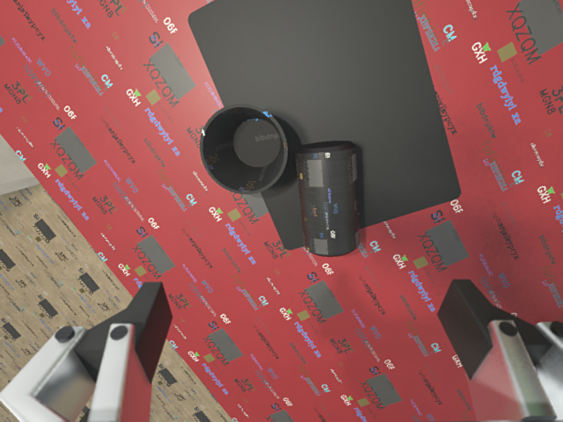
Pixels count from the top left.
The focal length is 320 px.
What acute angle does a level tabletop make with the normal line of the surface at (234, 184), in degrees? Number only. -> 10
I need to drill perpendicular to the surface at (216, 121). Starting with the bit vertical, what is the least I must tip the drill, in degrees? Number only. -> 79
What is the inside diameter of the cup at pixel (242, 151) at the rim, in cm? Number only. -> 8.7
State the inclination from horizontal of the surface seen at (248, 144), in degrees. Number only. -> 0
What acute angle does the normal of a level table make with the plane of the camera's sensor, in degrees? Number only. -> 70
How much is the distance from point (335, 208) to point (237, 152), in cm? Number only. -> 14.6
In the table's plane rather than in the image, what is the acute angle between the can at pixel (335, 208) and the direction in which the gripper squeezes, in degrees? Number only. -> 84
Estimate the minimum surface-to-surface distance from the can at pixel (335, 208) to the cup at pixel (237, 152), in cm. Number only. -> 1.0
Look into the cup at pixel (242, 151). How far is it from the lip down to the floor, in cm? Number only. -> 6.6
